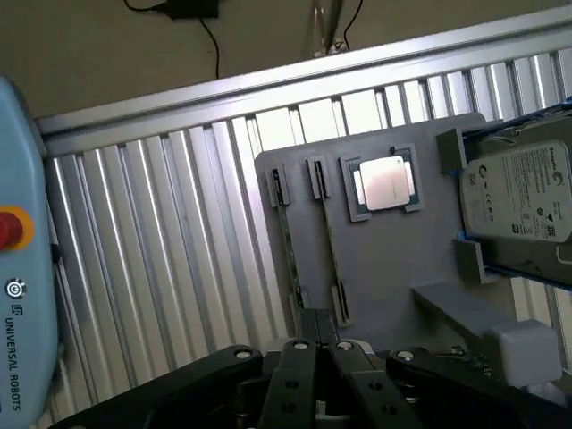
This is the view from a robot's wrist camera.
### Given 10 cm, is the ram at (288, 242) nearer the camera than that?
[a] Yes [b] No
b

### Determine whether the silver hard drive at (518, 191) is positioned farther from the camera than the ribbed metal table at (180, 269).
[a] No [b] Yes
a

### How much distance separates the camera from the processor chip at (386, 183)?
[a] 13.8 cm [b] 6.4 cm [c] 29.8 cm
c

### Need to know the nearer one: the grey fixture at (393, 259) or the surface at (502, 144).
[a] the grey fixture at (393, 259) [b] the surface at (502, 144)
b

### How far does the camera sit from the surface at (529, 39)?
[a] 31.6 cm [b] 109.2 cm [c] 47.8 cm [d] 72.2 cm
a

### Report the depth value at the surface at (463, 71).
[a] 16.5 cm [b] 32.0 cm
b

